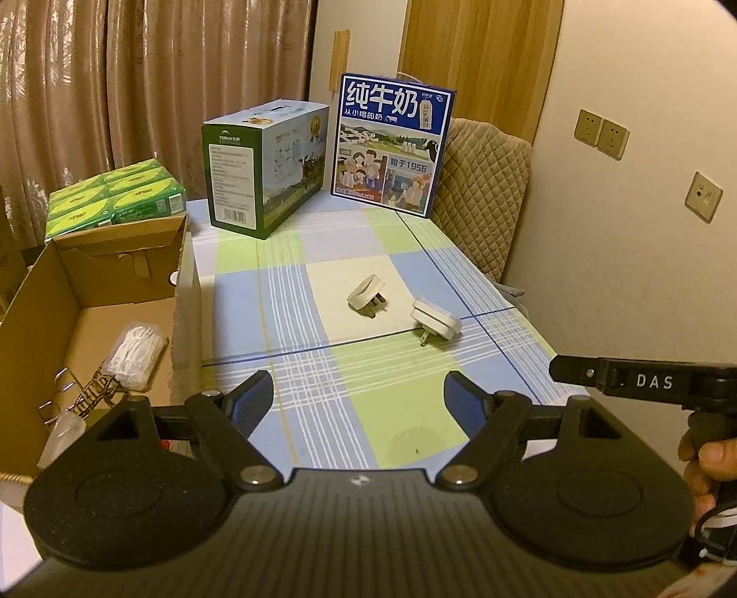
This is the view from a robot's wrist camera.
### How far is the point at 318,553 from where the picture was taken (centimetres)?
4.1 cm from the camera.

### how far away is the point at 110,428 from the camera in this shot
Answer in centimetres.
I'd say 6.8 cm.

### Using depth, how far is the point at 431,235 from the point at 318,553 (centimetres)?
Just about 65.2 cm.

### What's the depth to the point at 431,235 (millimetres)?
That's 658 mm.

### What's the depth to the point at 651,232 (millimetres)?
It's about 597 mm away.

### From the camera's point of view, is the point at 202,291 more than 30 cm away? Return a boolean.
True

